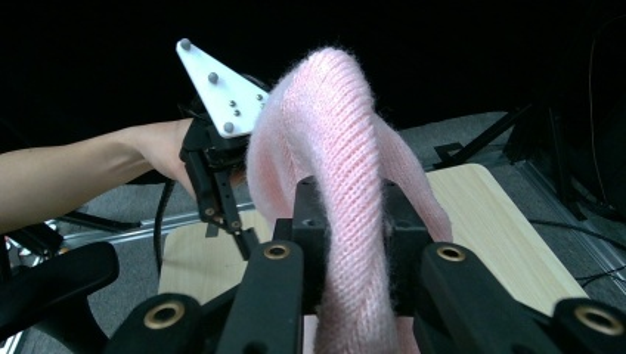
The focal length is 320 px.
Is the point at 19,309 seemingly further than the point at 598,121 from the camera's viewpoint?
No

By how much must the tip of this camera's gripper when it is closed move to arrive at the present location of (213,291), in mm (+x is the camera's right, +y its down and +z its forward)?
(-159, 167, 372)

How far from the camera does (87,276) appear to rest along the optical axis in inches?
18.76

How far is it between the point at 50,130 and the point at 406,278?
126.8 centimetres

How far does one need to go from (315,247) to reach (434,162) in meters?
1.481

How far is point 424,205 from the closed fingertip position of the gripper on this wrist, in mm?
37

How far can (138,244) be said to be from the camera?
1.358 metres

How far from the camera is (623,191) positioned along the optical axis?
113.9cm

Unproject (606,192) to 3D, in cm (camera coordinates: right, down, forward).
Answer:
(110.3, 5.9, 119.8)

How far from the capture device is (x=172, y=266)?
0.519 metres

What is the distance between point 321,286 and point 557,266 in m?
0.527

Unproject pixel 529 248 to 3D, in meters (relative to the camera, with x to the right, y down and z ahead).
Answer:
(0.329, 0.109, 0.483)

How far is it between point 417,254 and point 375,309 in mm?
17

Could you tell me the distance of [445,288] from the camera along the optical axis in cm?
6.1

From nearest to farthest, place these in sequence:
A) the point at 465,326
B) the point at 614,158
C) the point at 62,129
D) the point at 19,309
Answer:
1. the point at 465,326
2. the point at 19,309
3. the point at 62,129
4. the point at 614,158

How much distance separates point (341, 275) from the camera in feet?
0.254

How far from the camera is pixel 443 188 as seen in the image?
0.576 meters

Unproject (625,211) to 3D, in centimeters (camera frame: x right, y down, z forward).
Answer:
(113.1, 12.6, 115.6)

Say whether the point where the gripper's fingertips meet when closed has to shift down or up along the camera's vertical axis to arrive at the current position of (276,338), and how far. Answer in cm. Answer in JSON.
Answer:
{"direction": "down", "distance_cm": 1.8}

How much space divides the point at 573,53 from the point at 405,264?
1386mm

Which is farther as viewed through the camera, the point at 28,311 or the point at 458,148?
the point at 458,148

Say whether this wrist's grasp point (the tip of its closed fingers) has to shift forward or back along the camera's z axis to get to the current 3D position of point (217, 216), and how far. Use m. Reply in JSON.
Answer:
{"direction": "forward", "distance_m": 0.138}

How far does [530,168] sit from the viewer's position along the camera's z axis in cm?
141.8

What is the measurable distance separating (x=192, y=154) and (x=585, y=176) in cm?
154.7

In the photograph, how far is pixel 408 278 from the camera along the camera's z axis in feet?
0.264

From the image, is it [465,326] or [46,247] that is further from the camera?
[46,247]

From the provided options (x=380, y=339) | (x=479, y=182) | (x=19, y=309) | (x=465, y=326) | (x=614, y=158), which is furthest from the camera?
(x=614, y=158)
